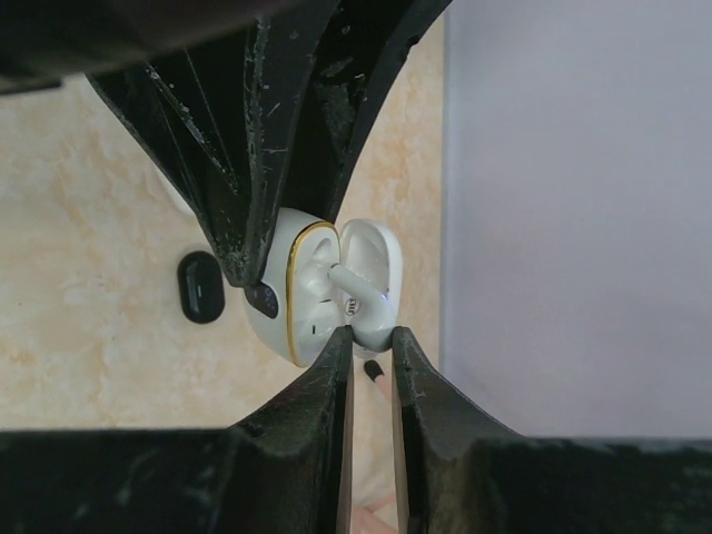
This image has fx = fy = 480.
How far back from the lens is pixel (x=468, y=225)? 692mm
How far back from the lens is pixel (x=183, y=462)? 33mm
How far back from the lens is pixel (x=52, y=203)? 375mm
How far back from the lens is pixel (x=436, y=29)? 634mm
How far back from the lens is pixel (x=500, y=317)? 674mm
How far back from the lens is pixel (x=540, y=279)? 621mm
